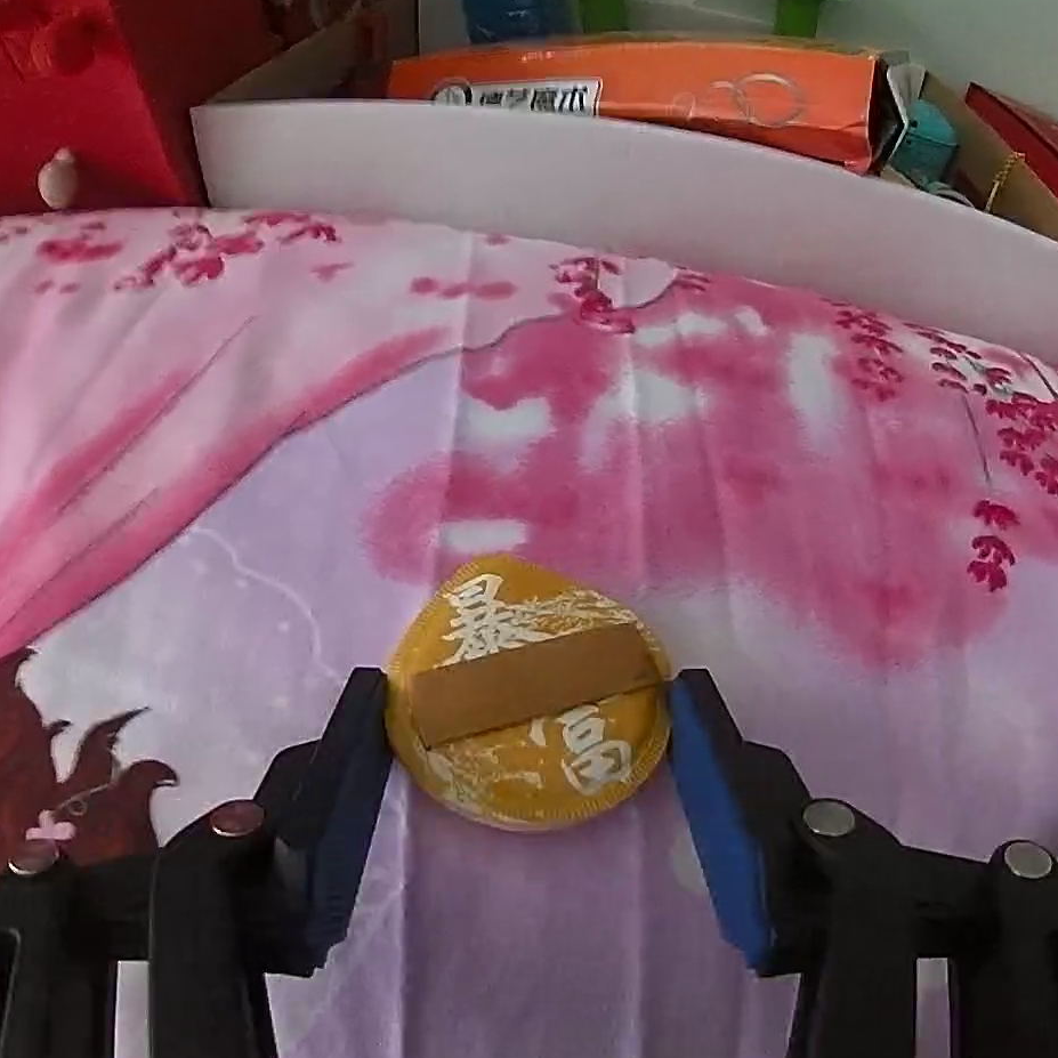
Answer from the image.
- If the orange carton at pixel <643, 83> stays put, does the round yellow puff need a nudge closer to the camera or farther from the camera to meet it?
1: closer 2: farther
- 2
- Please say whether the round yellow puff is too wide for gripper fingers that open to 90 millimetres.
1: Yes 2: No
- 2
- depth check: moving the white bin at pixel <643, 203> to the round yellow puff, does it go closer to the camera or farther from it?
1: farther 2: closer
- 2
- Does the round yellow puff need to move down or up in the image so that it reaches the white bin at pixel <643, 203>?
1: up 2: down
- 1
